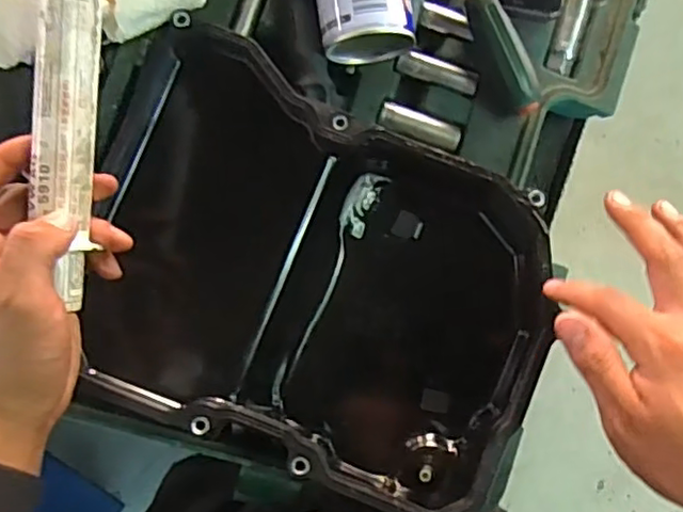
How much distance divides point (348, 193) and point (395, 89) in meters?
0.094

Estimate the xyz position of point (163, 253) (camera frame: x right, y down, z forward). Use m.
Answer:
(-0.137, -0.001, 0.537)

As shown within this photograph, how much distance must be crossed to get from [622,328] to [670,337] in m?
0.026

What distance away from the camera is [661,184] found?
1547 millimetres

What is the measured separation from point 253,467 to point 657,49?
1.478m

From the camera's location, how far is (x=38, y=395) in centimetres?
36.1

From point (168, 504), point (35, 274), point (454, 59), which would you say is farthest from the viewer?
point (168, 504)

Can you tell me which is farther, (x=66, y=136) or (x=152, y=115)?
(x=152, y=115)

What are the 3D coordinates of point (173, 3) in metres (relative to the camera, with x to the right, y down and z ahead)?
(-0.108, -0.164, 0.453)

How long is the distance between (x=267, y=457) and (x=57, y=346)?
0.187m

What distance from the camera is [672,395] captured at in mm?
324

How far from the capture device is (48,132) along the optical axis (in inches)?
14.74

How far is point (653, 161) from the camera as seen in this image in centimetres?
154.9

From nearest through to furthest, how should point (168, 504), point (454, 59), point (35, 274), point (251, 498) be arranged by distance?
point (35, 274) < point (251, 498) < point (454, 59) < point (168, 504)

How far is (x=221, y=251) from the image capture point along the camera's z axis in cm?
65.5

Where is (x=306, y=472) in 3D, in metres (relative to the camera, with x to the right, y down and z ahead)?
(-0.020, 0.134, 0.412)

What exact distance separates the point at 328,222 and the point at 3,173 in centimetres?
20.4

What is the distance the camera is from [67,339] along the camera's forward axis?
0.368 metres

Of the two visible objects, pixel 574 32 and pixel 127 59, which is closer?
pixel 127 59

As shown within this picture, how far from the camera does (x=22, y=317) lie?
0.341 meters

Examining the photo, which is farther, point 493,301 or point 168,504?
point 168,504

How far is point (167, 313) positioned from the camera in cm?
53.5

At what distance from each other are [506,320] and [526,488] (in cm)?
124.8
